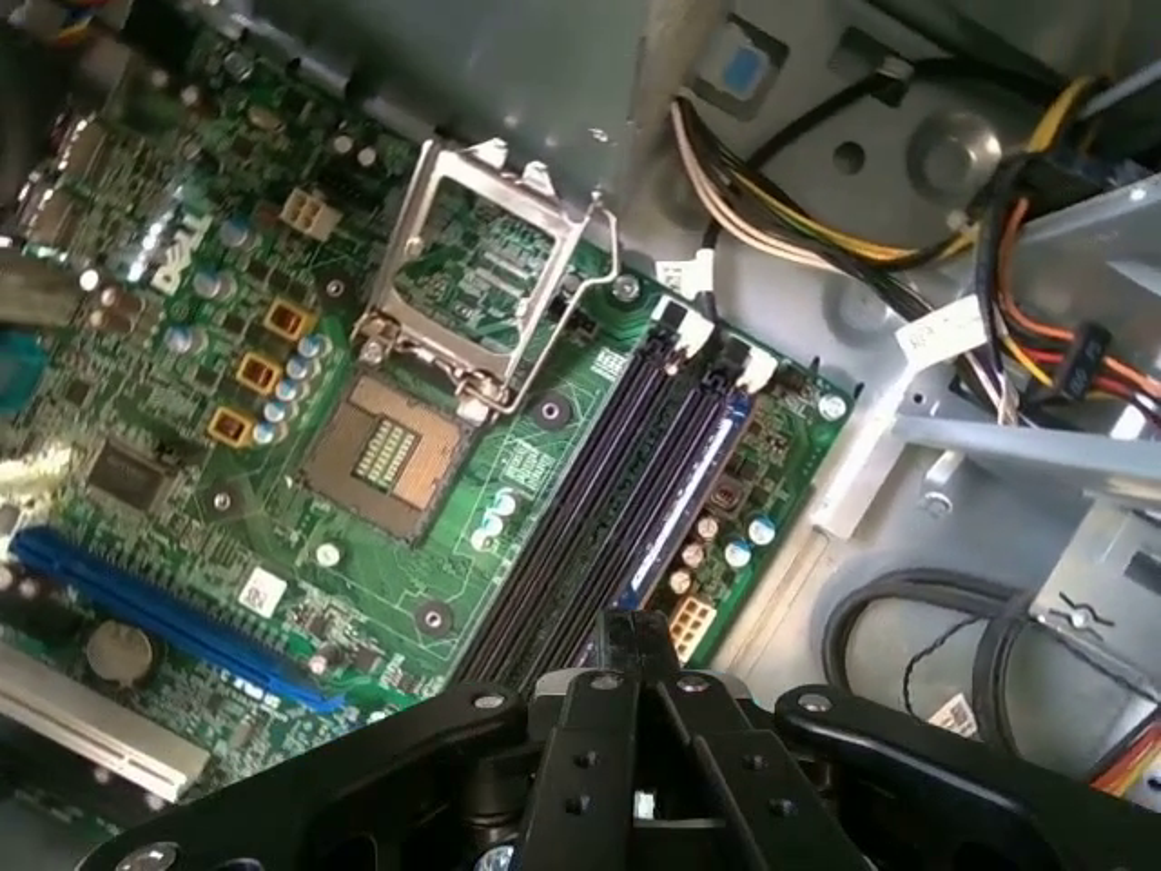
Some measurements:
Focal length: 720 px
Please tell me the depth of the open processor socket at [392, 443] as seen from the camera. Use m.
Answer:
about 0.219 m
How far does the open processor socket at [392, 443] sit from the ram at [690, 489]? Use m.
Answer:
about 0.091 m
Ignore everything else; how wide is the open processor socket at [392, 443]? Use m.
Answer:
about 0.040 m
